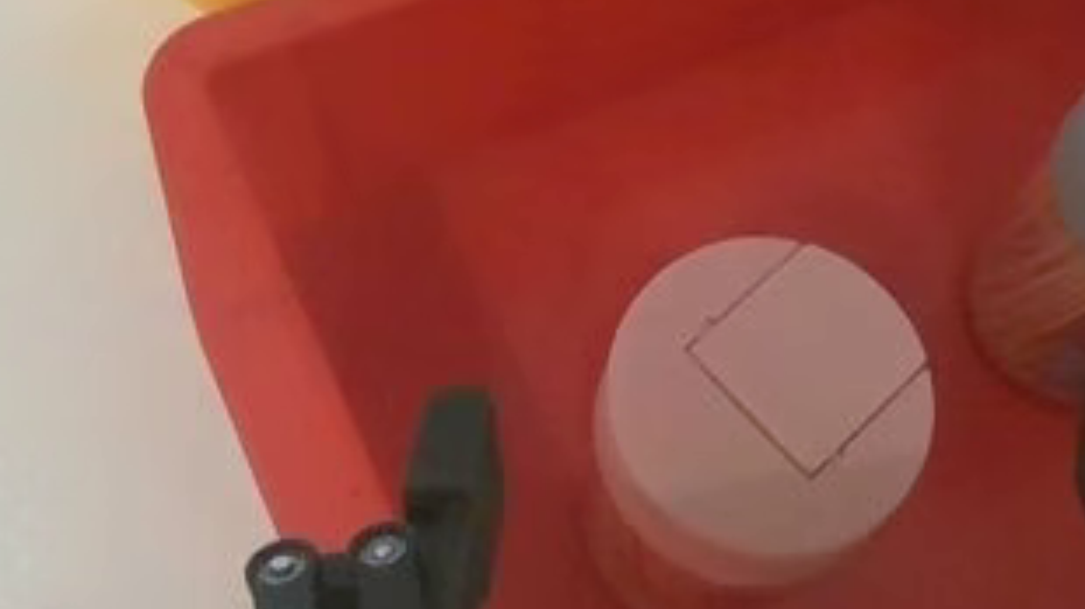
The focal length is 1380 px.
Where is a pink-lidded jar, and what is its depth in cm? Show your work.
Position in the image: (764, 390)
Endpoints: (687, 566), (842, 256)
Size in the image = √((842 − 687)² + (566 − 256)²) = 347 px
True size ≈ 5.2 cm
Distance from the camera = focal length × true size / size in the image = 1380 × 5.2 / 347 = 20.7 cm
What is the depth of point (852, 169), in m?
0.315
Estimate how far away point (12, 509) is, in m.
0.263
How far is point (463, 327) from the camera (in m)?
0.286
